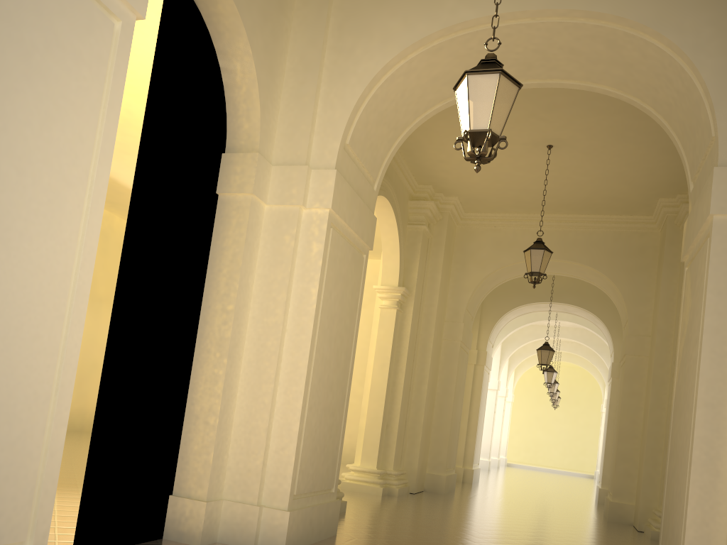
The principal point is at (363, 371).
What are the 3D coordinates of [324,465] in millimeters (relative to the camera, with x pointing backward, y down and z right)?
(-7143, 1083, -445)

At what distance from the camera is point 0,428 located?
3.02 m

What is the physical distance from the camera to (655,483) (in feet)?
39.5

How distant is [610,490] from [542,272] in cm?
601

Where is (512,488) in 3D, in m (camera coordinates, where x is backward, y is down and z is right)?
(-18.68, 3.52, 4.47)

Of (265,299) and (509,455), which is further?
(509,455)

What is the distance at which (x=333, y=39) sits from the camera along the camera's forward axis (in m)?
6.77

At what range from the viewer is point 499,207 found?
46.1 feet

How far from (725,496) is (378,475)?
7954 millimetres

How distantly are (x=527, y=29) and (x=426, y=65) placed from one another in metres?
1.11

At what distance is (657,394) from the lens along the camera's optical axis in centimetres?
1221

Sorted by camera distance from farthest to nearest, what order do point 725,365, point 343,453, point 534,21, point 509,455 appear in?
point 509,455 → point 343,453 → point 534,21 → point 725,365

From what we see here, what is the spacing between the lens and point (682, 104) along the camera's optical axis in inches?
244

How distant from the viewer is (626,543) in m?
10.2

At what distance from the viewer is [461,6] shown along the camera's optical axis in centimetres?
634

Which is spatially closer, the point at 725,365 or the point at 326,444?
the point at 725,365

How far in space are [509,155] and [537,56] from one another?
4.70m

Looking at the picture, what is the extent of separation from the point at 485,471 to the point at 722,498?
21.3m

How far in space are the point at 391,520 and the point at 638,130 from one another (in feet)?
24.0

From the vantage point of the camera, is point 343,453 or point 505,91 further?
point 343,453

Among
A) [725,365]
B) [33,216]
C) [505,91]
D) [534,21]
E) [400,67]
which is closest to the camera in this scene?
[33,216]

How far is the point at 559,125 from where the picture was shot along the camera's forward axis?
33.2 ft

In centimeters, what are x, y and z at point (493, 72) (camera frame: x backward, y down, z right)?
(-431, -207, 90)
